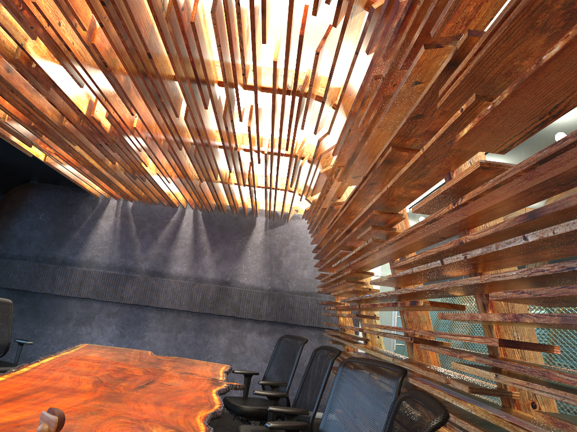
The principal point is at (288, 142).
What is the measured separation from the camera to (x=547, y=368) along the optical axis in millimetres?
1429

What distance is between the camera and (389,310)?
356cm

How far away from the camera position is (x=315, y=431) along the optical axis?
21.7 feet

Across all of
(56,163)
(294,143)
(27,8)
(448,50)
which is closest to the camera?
(448,50)

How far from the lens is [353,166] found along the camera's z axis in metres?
3.58

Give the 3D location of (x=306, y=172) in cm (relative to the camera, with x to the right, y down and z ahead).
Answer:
(29, 48, 776)

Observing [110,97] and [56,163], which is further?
[56,163]

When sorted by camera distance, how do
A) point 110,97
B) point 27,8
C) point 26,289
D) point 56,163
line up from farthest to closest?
point 26,289 > point 56,163 > point 110,97 > point 27,8

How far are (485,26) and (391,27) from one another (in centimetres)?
53

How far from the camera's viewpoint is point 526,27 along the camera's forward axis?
133cm

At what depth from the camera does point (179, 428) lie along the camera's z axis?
2.51m

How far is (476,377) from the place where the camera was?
13.5 feet

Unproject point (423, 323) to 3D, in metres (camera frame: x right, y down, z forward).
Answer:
(0.92, 1.24, 3.36)

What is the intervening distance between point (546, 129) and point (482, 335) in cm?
182

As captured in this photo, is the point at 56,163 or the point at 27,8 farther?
the point at 56,163

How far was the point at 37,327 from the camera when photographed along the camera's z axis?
780 cm

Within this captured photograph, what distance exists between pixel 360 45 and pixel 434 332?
57.5 inches

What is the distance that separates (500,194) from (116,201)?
25.7ft

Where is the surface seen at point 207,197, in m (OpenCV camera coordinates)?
(-1.22, 0.84, 7.44)

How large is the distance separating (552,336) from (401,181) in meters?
1.59

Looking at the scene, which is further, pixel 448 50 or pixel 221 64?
pixel 221 64

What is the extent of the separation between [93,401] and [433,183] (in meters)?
2.31

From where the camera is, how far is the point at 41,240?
27.0 feet
